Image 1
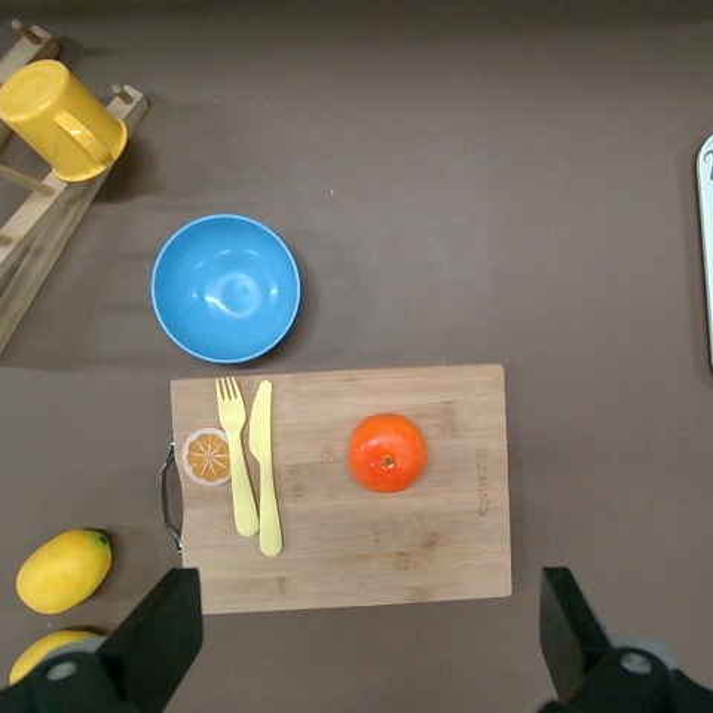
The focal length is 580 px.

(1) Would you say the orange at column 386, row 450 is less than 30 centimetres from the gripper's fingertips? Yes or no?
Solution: No
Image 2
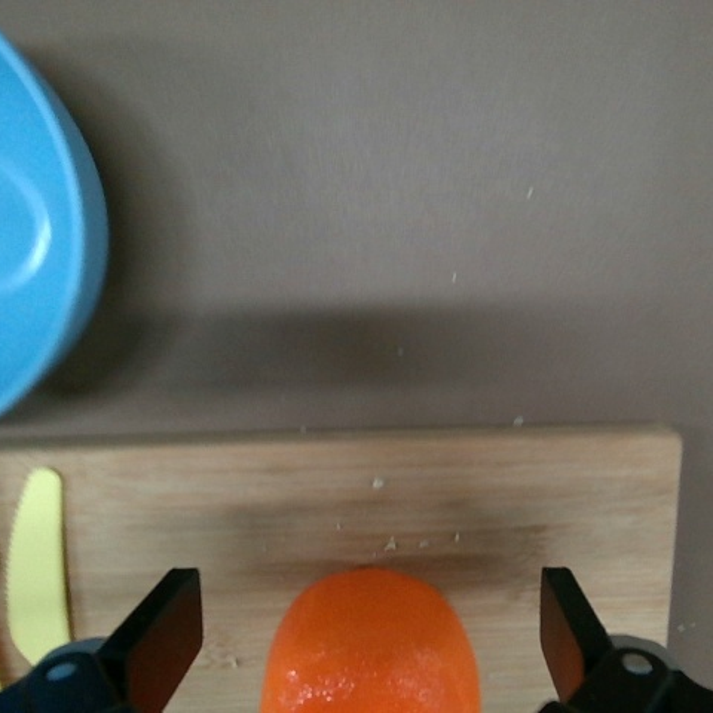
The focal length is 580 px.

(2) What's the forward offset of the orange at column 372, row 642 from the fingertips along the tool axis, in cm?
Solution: 1.7
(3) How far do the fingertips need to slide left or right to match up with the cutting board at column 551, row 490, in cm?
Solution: right by 6.5
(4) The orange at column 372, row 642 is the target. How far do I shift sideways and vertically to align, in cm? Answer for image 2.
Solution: left by 0.1 / down by 2.9
